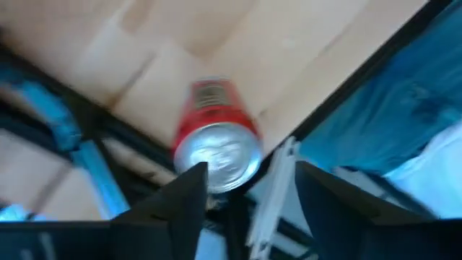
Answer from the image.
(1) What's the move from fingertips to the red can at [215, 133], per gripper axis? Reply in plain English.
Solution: To land the fingertips on the red can at [215, 133], translate the gripper 21 millimeters left, 4 millimeters up and 42 millimeters forward.
